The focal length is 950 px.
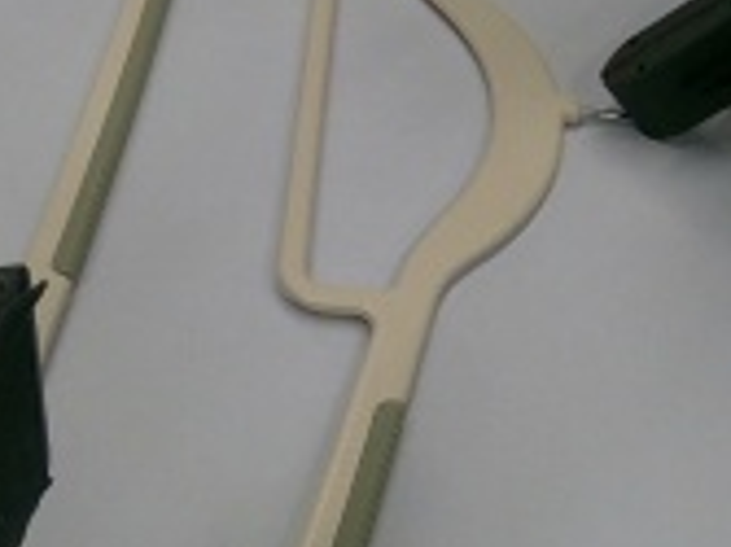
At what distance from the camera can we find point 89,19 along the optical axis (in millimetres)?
270

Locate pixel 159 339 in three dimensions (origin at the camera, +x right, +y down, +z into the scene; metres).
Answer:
(-0.043, 0.014, 0.198)

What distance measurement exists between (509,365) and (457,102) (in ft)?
0.29

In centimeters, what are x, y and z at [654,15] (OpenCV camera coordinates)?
(9.0, -8.1, 29.8)

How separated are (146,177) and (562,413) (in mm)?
112

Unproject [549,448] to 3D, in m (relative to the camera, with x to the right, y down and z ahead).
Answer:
(0.036, 0.035, 0.190)

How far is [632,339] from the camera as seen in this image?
21.0cm

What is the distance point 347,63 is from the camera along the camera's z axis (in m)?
0.27

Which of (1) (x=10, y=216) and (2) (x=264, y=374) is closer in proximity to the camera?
(2) (x=264, y=374)

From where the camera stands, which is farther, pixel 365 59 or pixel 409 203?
pixel 365 59

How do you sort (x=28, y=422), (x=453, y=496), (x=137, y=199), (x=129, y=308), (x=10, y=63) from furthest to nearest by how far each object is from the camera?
(x=10, y=63), (x=137, y=199), (x=129, y=308), (x=453, y=496), (x=28, y=422)

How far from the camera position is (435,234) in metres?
0.22

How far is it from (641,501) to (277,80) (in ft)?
0.47

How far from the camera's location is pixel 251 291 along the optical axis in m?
0.21

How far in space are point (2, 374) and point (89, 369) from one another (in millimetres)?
111

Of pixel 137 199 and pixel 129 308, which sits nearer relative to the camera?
pixel 129 308

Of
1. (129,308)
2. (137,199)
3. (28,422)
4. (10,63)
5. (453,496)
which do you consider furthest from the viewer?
(10,63)

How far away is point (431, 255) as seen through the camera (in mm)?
218

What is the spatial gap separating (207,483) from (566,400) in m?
0.07

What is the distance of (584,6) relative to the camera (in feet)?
0.98

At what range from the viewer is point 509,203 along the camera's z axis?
9.16 inches

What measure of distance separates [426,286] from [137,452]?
7.2 cm

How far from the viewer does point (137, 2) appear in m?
0.28
